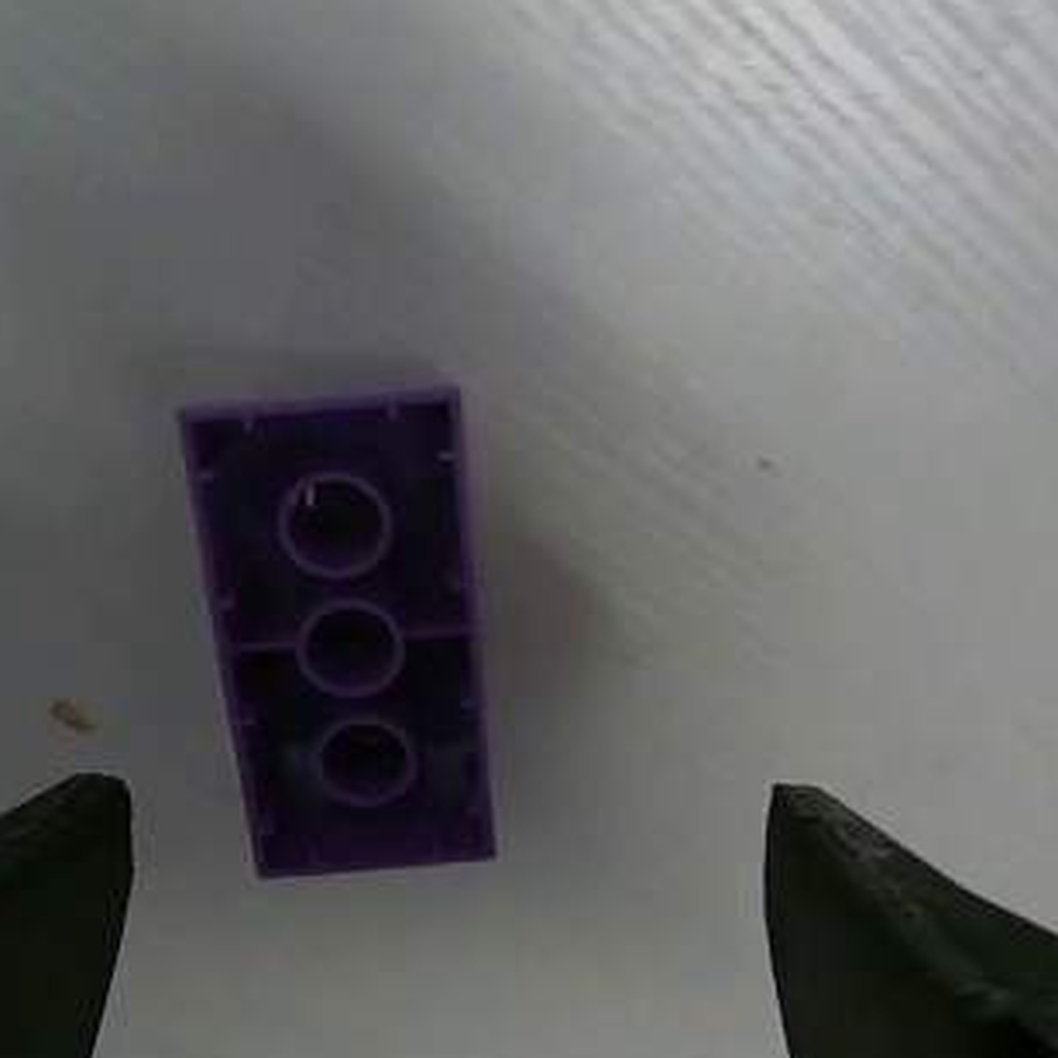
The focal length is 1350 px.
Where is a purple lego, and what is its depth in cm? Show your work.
Position in the image: (328, 503)
Edge pixels: (216, 644), (476, 622)
Size in pixels = sqrt((476 - 216)**2 + (644 - 622)**2) = 261 px
Physical size ~ 3.1 cm
Depth = focal length * physical size / size in pixels = 1350 * 3.1 / 261 = 16.0 cm
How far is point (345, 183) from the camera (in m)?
0.161
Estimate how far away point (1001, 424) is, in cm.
17.9
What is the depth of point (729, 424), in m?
0.177
